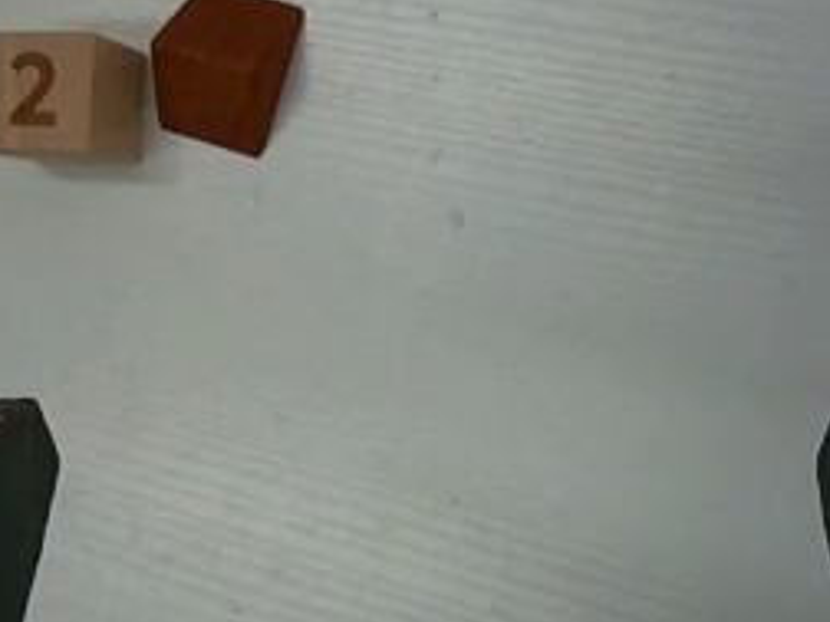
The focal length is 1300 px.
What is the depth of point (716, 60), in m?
0.307
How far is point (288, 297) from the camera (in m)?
0.329
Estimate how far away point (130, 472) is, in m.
0.337
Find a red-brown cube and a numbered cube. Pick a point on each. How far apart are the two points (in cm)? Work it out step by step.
Red-brown cube: at (222, 54), depth ≈ 31.3 cm
Numbered cube: at (54, 90), depth ≈ 31.1 cm
Offset across the image ≈ 4.1 cm
Depth offset = 31.3 - 31.1 = 0.2 cm
Total distance = √(offset across the image² + depth offset²) = √(4.1² + 0.2²) = 4.1 cm
